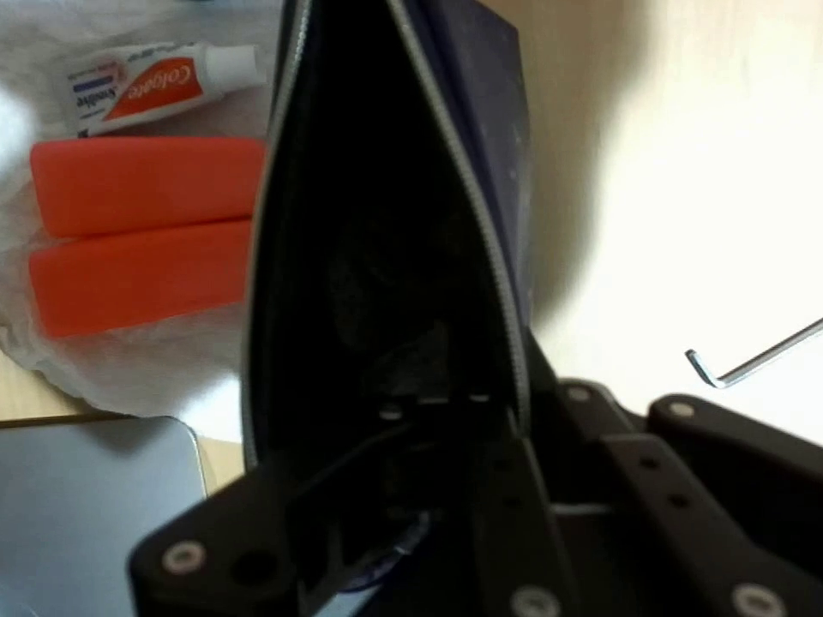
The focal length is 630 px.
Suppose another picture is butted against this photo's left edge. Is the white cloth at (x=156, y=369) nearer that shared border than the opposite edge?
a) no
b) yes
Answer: b
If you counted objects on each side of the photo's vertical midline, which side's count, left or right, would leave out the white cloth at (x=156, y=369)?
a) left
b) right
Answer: b
